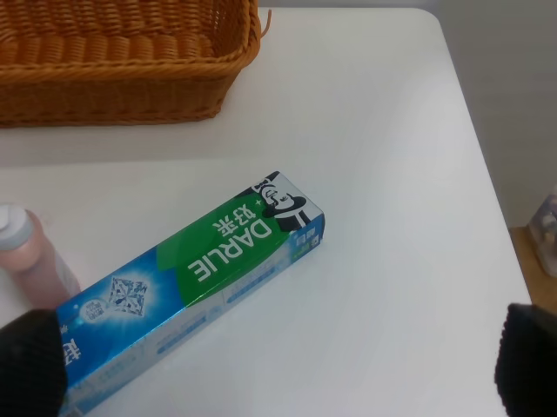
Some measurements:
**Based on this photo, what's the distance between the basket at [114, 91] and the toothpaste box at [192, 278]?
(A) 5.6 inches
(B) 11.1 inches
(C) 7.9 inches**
(C) 7.9 inches

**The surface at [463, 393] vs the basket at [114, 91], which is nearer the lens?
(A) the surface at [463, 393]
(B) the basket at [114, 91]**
(A) the surface at [463, 393]

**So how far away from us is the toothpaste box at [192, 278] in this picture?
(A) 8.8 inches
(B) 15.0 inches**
(B) 15.0 inches

